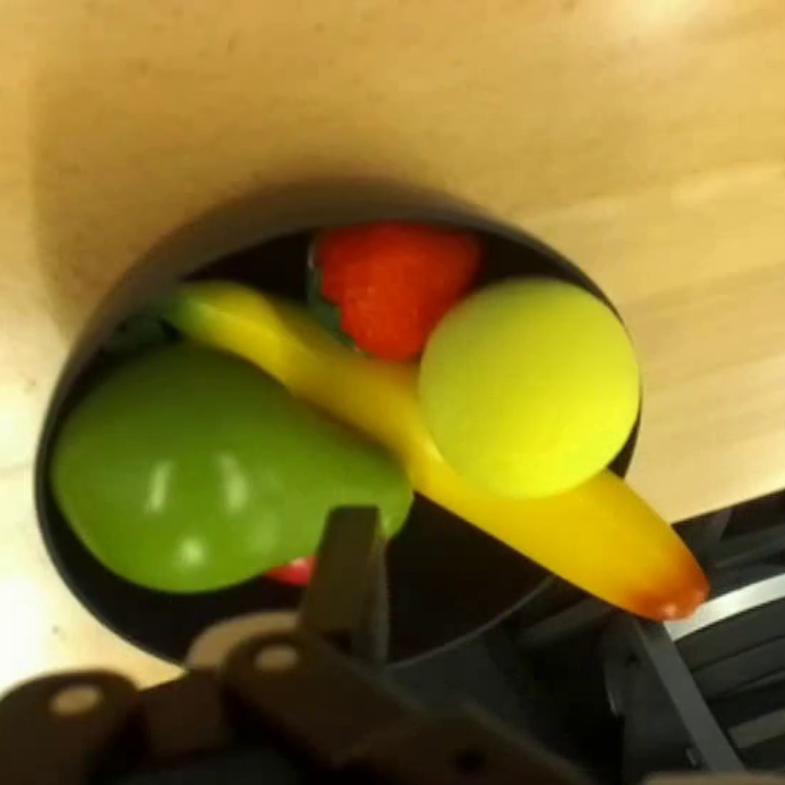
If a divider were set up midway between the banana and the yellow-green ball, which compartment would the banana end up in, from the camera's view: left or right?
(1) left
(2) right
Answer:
(1) left
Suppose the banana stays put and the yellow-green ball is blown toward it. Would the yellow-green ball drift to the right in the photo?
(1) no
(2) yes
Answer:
(1) no
